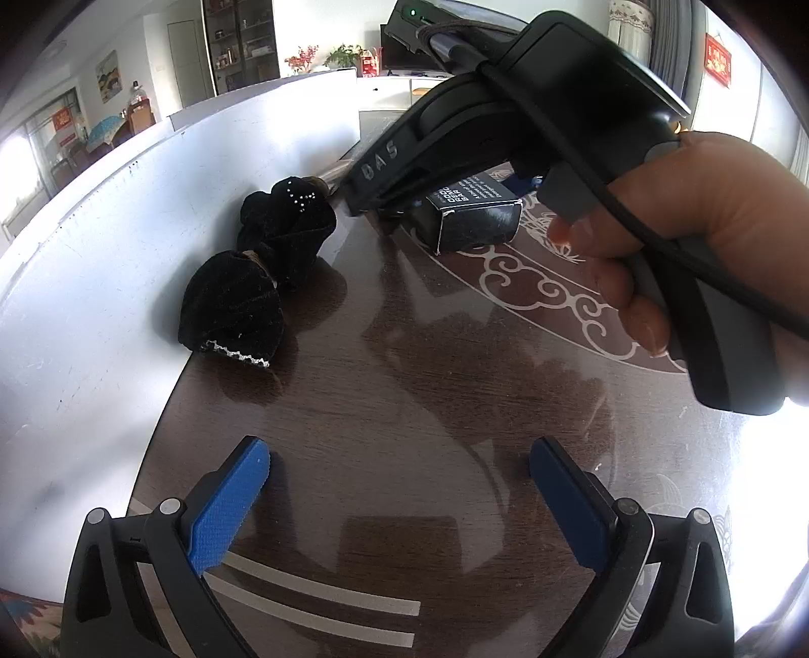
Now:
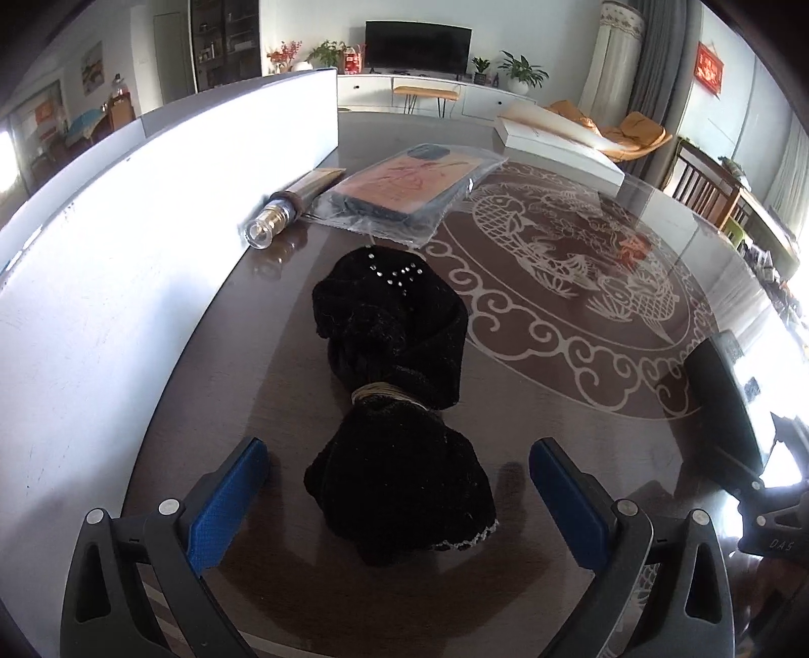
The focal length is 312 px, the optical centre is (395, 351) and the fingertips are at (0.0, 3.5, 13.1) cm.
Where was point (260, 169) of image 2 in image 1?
[283, 161]
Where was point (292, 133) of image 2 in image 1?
[314, 127]
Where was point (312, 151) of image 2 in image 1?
[334, 144]
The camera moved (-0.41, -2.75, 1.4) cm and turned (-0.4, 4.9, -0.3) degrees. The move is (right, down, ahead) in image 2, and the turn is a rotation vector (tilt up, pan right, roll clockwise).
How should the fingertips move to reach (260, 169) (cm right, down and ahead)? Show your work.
In image 1: (283, 161)
Lens distortion: too large to triangulate
Estimated depth ≈ 17.4 cm
Right of the camera ≈ -9.4 cm
Down from the camera ≈ -12.6 cm
From the fingertips = (right, down, depth) − fingertips = (-9.4, -12.6, 17.4) − (0.0, 3.5, 13.1) = (-9.4, -16.1, 4.3) cm
Between the fingers? no
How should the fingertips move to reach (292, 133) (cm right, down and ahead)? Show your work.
In image 1: (314, 127)
Lens distortion: too large to triangulate
Estimated depth ≈ 20.0 cm
Right of the camera ≈ -8.5 cm
Down from the camera ≈ -17.9 cm
From the fingertips = (right, down, depth) − fingertips = (-8.5, -17.9, 20.0) − (0.0, 3.5, 13.1) = (-8.5, -21.4, 6.9) cm
Between the fingers? no
